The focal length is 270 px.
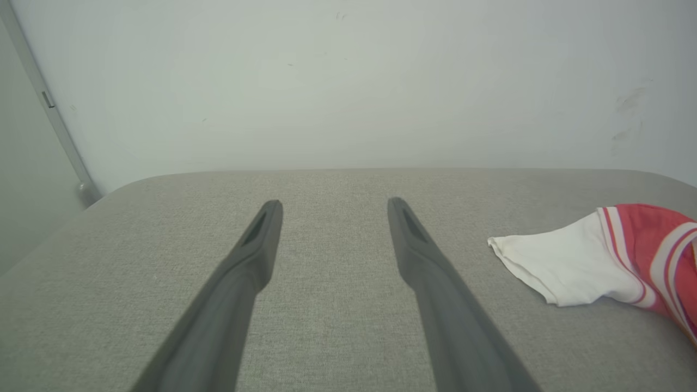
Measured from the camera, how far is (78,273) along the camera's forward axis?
0.258 meters

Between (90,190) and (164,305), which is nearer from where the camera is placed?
(164,305)

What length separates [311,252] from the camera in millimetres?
279

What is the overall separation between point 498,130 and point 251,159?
1.996 ft

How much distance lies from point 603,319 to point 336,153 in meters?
0.539

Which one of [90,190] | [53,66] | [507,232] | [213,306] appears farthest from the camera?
[90,190]

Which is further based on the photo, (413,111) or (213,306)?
(413,111)

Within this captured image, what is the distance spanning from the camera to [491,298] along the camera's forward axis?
0.770ft

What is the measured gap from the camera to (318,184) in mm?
417

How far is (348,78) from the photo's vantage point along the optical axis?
57.2cm

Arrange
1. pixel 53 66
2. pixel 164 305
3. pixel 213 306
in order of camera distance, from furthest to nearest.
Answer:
1. pixel 53 66
2. pixel 164 305
3. pixel 213 306

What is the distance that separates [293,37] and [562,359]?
61.2cm

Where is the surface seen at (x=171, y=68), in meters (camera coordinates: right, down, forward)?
(-0.367, -0.252, 0.545)

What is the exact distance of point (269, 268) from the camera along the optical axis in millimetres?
85

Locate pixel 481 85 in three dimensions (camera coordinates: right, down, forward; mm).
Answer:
(301, -233, 592)

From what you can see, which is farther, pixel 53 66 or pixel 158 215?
pixel 53 66

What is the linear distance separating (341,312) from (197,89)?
1.863ft

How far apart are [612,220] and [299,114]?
1.802 feet

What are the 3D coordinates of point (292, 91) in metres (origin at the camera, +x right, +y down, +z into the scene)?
(-0.120, -0.212, 0.580)

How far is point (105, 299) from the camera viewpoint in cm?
23.1

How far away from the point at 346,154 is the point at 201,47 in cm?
37.7

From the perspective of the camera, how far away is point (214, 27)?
514 mm

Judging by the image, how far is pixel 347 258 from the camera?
273 mm
